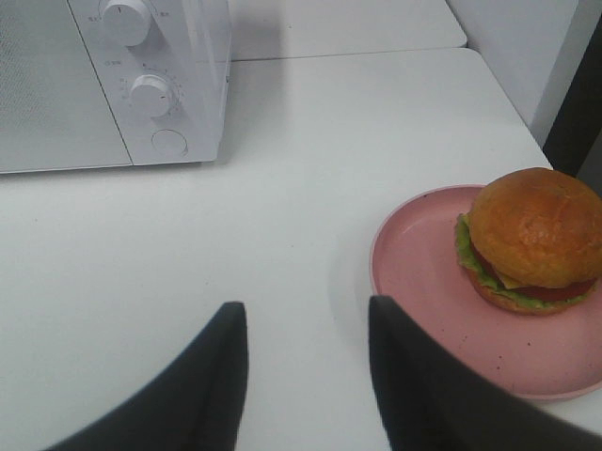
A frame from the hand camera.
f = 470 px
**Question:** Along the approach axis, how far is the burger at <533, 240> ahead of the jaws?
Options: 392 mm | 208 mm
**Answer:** 208 mm

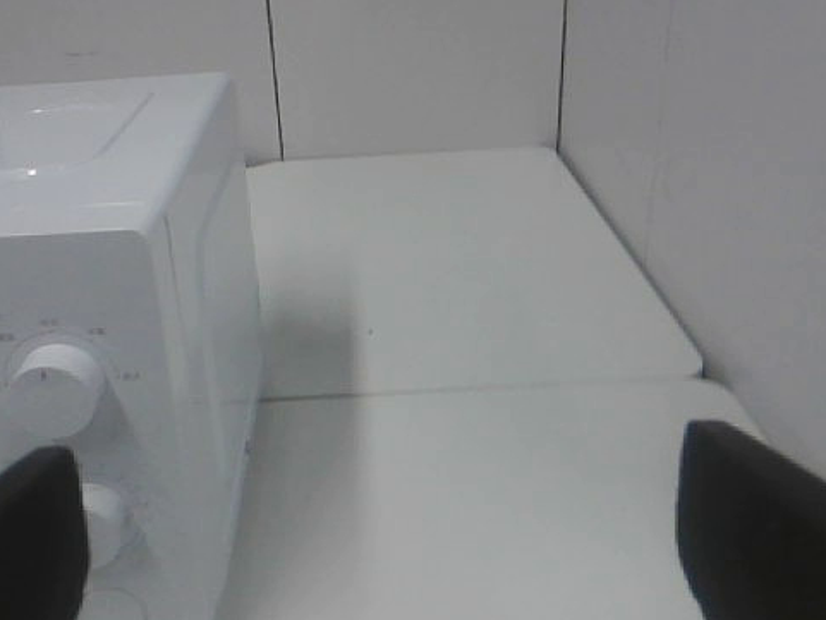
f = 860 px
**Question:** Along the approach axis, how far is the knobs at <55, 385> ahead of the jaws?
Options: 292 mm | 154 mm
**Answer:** 154 mm

